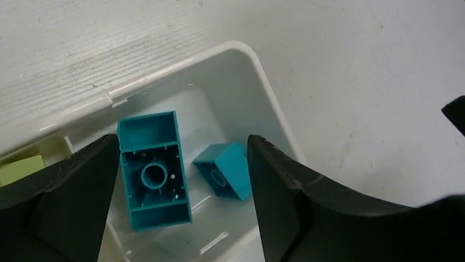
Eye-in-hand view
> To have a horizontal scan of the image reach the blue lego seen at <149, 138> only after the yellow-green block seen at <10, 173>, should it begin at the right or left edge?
left
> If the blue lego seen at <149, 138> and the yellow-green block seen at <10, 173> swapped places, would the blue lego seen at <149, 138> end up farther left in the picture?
yes
